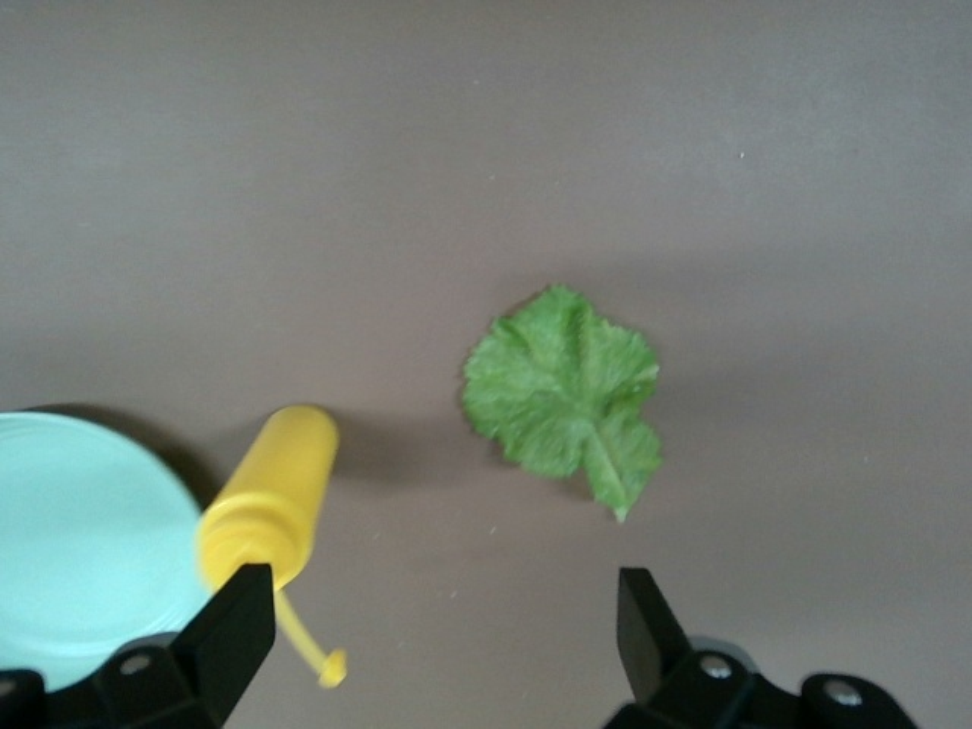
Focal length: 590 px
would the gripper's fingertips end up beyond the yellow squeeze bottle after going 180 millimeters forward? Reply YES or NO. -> YES
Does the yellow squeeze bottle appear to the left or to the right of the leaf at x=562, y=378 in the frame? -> left
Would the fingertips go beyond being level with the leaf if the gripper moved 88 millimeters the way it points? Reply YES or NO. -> NO
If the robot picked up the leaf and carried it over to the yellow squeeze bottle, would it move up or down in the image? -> down
